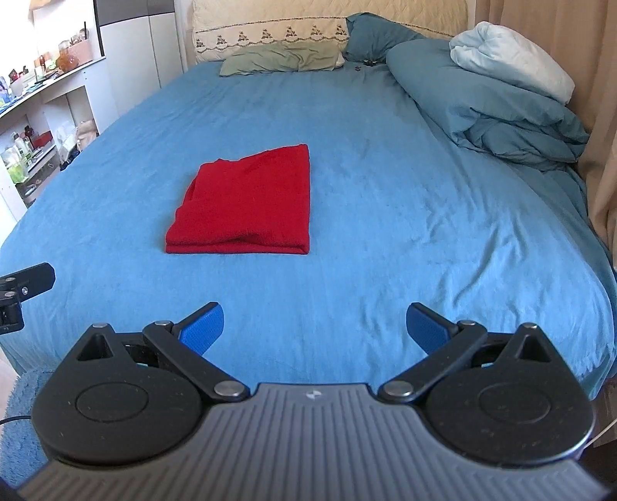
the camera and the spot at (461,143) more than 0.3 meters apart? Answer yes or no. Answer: yes
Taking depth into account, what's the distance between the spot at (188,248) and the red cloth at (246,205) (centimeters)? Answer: It's about 12.5 centimeters.
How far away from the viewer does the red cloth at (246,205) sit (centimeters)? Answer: Somewhere near 48.7 centimeters.
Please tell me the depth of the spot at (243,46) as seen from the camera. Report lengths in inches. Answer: 57.0 inches.
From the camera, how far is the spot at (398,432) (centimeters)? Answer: The camera is 4.5 centimeters from the spot at (398,432).
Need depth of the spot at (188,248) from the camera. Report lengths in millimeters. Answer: Maybe 441 millimeters.
